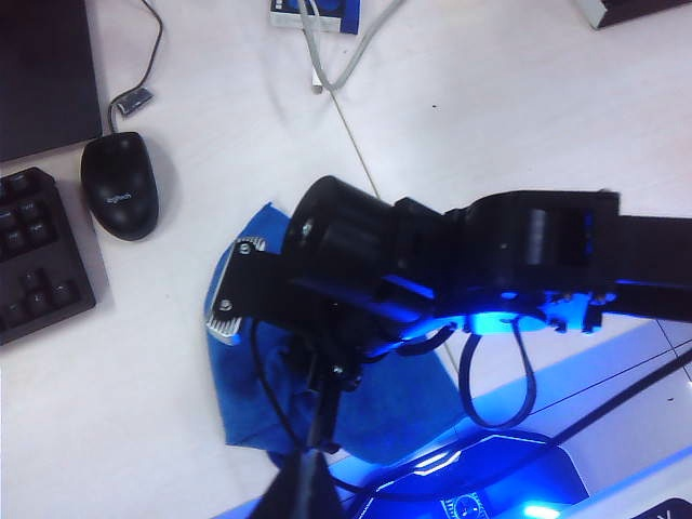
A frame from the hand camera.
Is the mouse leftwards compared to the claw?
Yes.
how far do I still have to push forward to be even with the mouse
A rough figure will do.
Around 14 inches forward.
